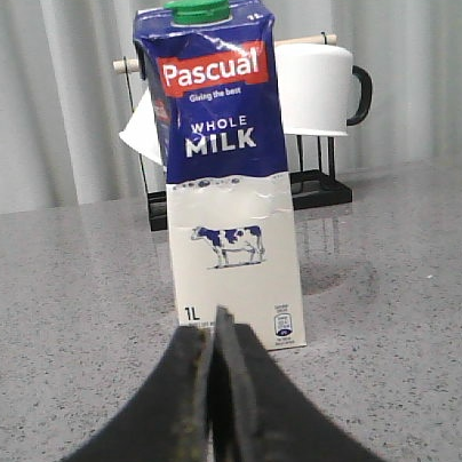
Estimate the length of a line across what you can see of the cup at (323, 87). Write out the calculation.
Real size ≈ 8.7 cm
Edge pixels: (323, 45), (323, 135)
Apparent size = 135 − 45 = 90 px
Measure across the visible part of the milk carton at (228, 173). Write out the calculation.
Real size ≈ 6.4 cm
Edge pixels: (167, 180), (286, 167)
Apparent size = √((286 − 167)² + (180 − 167)²) = 120 px
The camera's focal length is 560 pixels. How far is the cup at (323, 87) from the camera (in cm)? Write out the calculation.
Depth = focal length × real size / apparent size = 560 × 8.7 / 90 = 54.1 cm
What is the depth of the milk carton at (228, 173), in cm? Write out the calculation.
Depth = focal length × real size / apparent size = 560 × 6.4 / 120 = 29.9 cm
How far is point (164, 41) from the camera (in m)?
0.284
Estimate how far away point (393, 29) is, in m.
0.745
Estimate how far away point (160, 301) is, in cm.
43.4
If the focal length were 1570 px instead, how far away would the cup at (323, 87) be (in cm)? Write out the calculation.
Depth = focal length × real size / apparent size = 1570 × 8.7 / 90 = 151.8 cm
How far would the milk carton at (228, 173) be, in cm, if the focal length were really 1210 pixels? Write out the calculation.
Depth = focal length × real size / apparent size = 1210 × 6.4 / 120 = 64.5 cm
